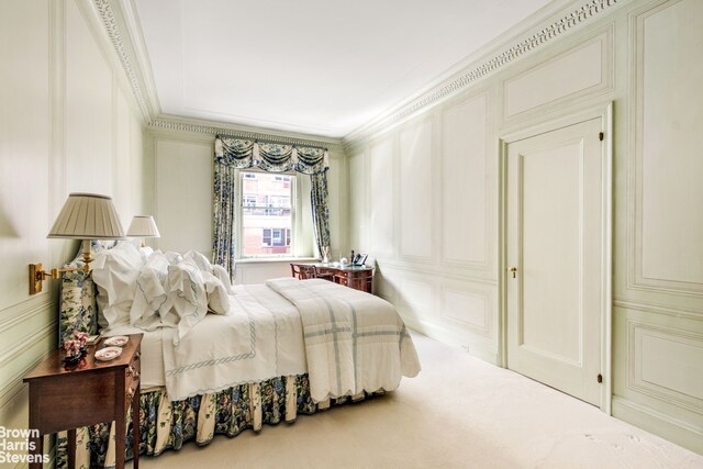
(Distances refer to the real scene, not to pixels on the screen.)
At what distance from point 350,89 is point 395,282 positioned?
269cm

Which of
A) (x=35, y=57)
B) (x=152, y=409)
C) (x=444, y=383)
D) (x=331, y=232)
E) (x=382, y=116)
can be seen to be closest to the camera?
(x=35, y=57)

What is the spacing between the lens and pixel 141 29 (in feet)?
9.21

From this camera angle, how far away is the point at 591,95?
8.13 feet

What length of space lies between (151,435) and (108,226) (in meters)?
1.24

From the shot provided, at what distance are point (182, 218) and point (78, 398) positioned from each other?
4099mm

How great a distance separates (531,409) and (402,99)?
11.9 ft

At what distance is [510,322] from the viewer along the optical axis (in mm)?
3127

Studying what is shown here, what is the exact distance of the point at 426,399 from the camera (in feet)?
8.42

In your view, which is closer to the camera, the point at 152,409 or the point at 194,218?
the point at 152,409

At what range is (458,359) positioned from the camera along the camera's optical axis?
3361 mm

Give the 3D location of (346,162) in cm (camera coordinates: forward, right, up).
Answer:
(623, -9, 137)

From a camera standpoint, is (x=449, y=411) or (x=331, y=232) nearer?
(x=449, y=411)

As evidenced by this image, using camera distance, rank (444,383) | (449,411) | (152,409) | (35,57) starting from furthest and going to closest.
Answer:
(444,383) → (449,411) → (152,409) → (35,57)

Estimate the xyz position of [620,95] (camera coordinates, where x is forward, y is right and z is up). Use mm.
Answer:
(2309, 1877, 975)

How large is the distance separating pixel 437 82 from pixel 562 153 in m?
1.71

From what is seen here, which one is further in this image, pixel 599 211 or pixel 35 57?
pixel 599 211

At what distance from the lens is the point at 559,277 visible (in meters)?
2.72

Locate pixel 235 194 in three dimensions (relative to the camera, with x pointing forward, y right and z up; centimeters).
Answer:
(545, -191, 65)

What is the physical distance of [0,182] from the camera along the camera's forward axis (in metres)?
1.31

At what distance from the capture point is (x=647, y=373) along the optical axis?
7.11 feet

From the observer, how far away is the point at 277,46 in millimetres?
3146

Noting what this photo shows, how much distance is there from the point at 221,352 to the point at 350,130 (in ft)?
14.5
